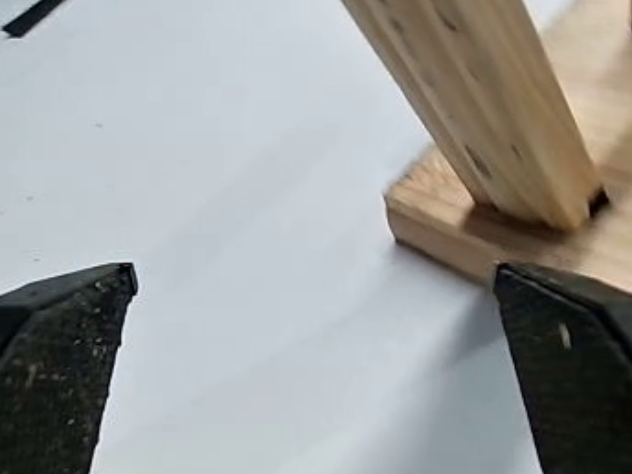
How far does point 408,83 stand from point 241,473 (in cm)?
13.4

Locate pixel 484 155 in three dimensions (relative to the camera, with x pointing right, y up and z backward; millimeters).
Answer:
(47, 23, -157)

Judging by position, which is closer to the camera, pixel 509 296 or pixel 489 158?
pixel 509 296

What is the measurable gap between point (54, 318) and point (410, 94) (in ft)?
0.367

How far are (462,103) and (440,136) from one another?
21mm

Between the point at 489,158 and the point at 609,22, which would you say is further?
the point at 609,22

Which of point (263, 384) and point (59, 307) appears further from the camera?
point (263, 384)

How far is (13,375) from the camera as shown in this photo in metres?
0.062

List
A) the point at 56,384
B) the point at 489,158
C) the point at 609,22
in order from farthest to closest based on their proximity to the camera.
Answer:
1. the point at 609,22
2. the point at 489,158
3. the point at 56,384

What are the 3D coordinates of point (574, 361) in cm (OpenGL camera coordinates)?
(3.3, -1.6, -7.3)

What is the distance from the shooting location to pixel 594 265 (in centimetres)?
16.3

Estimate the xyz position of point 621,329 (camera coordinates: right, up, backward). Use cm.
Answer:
(3.5, -1.1, -6.5)

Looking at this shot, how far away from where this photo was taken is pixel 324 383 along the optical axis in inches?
7.75

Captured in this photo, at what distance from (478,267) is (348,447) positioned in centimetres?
7.4

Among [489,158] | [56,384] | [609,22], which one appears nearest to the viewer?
[56,384]

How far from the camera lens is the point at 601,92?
0.690 feet

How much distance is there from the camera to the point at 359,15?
0.136m

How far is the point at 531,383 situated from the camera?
88mm

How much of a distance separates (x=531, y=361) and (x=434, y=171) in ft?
0.425

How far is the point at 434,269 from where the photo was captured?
212mm

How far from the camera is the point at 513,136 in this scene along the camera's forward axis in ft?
0.469

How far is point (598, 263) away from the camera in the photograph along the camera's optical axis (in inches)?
6.41

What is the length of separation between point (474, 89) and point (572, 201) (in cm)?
5.0
